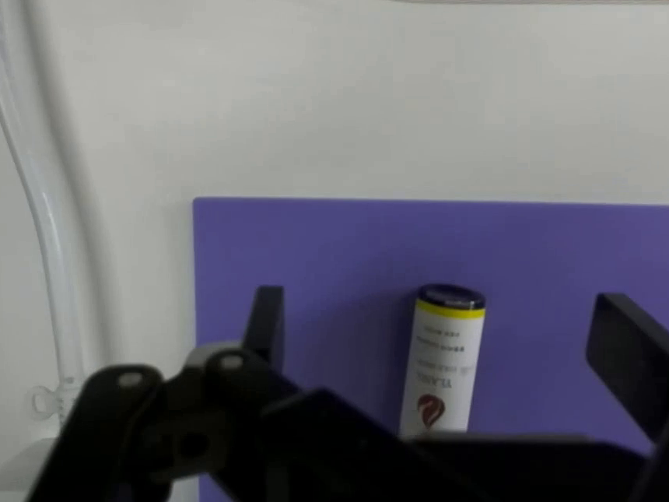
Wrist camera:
the spot at pixel x=309, y=382 z-depth:
22.3 cm
depth of the spot at pixel x=210, y=198:
21.2 cm
viewer distance to the spot at pixel x=190, y=386:
11.5 cm
